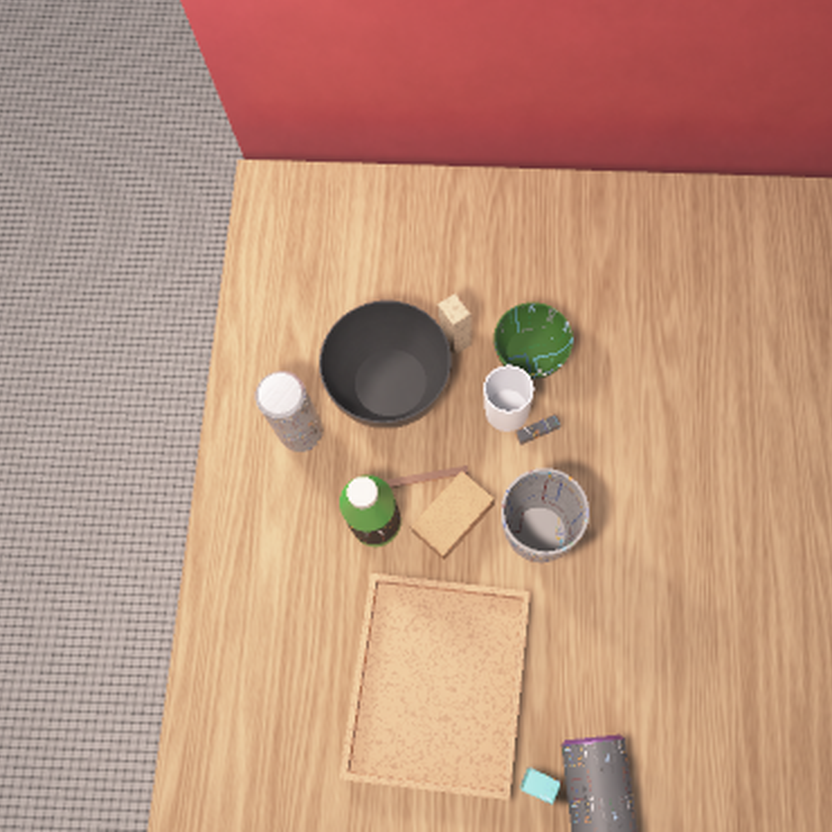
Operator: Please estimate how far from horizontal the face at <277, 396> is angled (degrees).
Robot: 0°
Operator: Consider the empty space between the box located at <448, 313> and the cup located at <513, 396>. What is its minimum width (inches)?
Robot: 2.6 inches
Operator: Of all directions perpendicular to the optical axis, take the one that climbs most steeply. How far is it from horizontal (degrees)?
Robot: 19°
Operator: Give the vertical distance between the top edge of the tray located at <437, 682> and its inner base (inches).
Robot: 0.8 inches
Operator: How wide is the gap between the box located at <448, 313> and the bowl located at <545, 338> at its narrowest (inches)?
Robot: 1.1 inches
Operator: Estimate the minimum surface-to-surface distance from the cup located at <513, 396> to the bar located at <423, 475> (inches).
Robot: 2.3 inches
